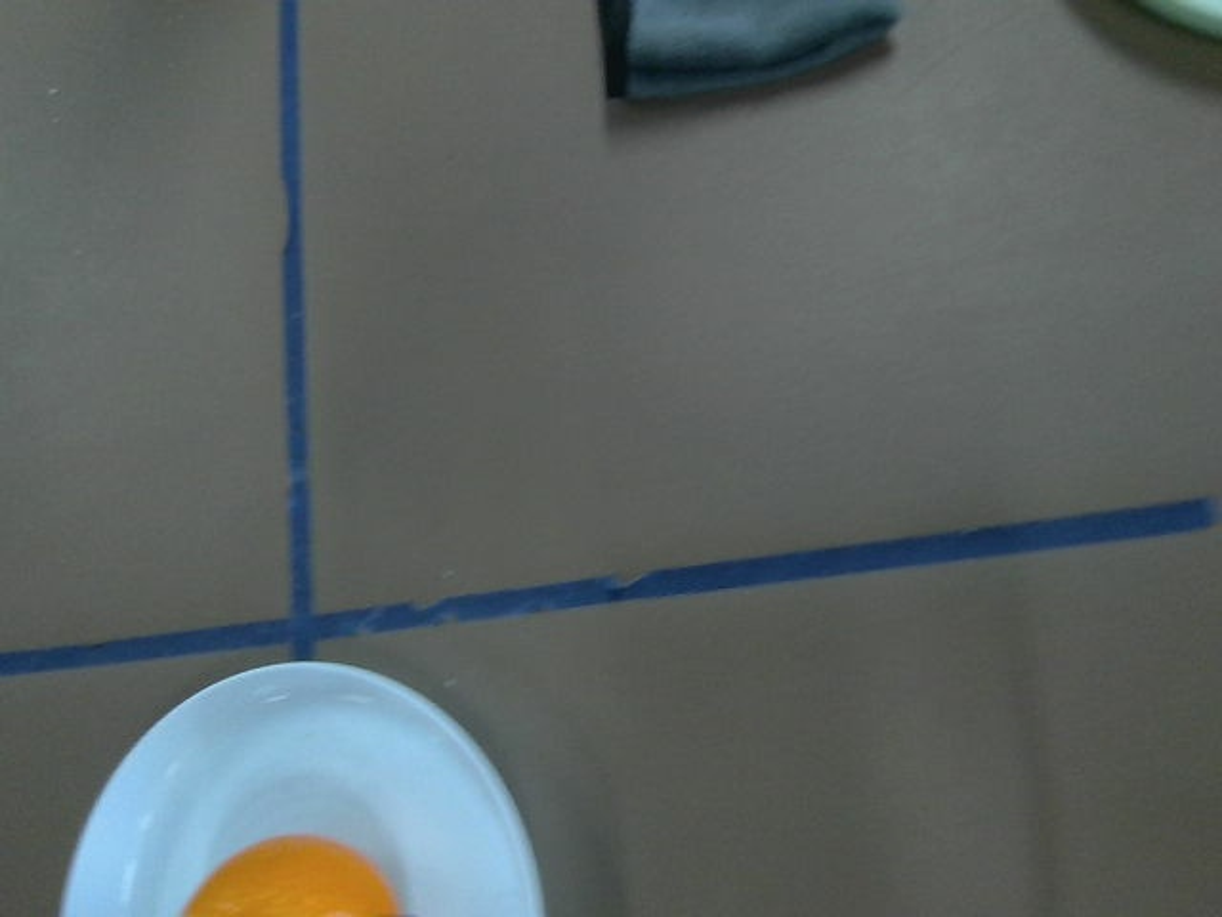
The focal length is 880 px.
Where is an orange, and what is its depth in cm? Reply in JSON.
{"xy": [293, 885], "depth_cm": 31.9}
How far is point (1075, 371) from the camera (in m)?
0.307
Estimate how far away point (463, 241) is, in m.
0.371
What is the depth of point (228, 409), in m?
0.381
